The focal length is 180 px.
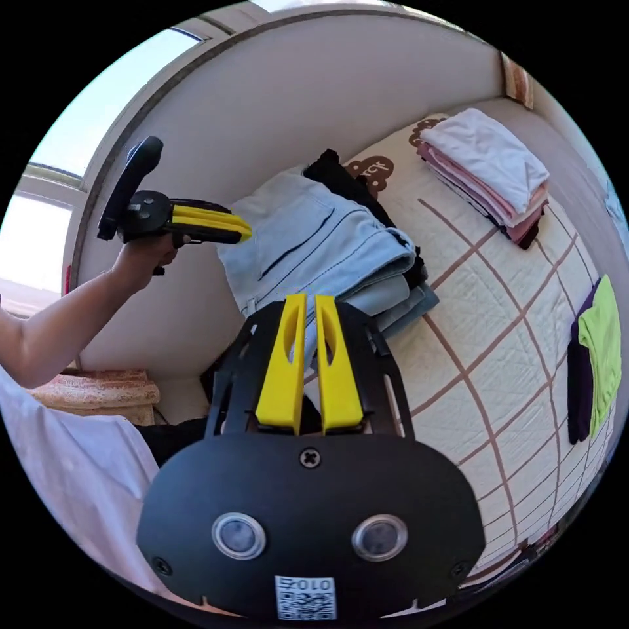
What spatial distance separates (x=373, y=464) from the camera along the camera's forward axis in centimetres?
4.3

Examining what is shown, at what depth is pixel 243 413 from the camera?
6.1 cm

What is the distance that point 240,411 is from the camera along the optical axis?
0.062 meters

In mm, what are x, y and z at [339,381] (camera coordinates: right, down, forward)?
(11, 24, 73)

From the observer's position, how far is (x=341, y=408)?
0.210 feet

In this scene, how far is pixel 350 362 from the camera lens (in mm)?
79

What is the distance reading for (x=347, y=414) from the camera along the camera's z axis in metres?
0.062

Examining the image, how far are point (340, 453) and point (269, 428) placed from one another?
2.8 cm

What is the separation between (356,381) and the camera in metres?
0.072

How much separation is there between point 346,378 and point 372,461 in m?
0.035

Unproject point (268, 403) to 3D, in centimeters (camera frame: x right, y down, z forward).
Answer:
(-1.7, 3.1, 6.5)

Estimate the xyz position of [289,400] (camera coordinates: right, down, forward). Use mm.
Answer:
(-9, 30, 66)

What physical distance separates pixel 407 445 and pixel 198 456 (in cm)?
6.6

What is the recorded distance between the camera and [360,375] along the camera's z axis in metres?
0.074

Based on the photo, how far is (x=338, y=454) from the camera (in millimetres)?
46

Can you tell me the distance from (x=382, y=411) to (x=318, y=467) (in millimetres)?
32
